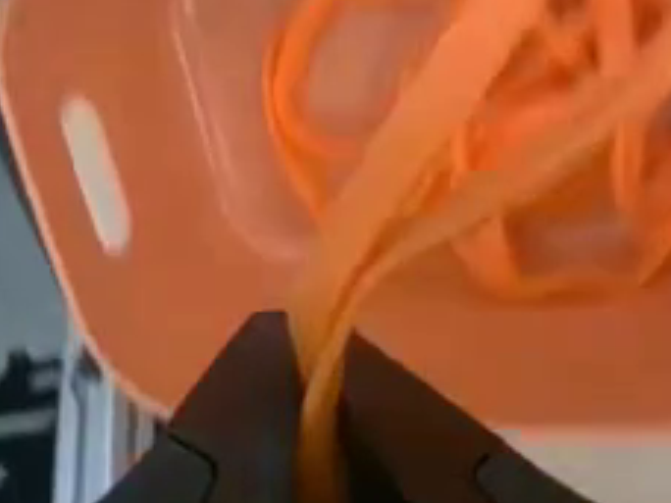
[request] From this vantage point, how far off is the surface at (x=128, y=310)?
[reply] ~20.1 centimetres.
[request] What distance is the surface at (x=260, y=466) from the camera at?
[reply] ~7.0 centimetres.
[request] Depth-wise, the surface at (x=334, y=1) or the surface at (x=389, y=480): which comes first?
[reply] The surface at (x=389, y=480).
